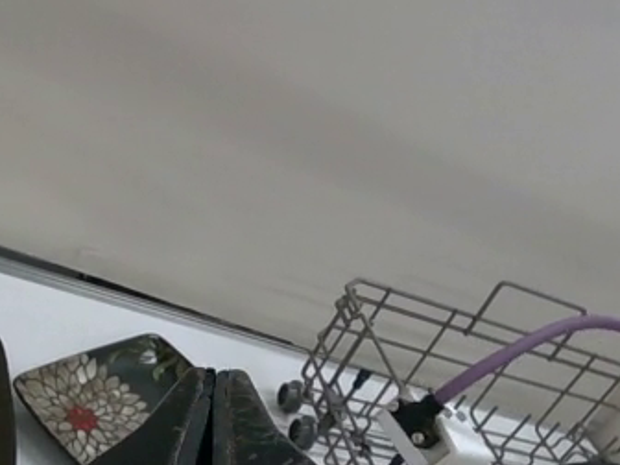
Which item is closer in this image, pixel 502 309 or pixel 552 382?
pixel 502 309

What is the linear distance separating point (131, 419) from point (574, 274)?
617 mm

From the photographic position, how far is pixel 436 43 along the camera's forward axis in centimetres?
76.6

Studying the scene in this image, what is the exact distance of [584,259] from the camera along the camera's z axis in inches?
37.66

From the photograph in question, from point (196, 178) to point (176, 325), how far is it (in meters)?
0.165

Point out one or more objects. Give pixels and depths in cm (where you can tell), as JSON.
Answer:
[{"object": "grey wire dish rack", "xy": [539, 377]}, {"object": "black flowered plate", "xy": [89, 399], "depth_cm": 60.7}]

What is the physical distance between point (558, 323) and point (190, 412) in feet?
0.972

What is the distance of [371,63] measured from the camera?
75.8cm

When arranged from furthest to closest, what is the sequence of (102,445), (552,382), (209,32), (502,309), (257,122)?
1. (552,382)
2. (502,309)
3. (257,122)
4. (209,32)
5. (102,445)

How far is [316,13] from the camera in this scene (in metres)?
0.720

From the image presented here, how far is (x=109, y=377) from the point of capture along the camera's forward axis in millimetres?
640

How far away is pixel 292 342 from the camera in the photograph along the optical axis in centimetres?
90.9

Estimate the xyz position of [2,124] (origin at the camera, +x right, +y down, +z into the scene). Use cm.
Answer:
(-30.1, -10.6, 69.4)

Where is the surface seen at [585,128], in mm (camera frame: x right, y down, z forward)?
(309, -116, 860)

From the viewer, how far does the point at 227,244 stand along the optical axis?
82.0 cm

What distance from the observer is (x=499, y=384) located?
102.1cm

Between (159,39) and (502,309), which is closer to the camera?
(159,39)

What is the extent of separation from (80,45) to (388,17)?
0.983 ft
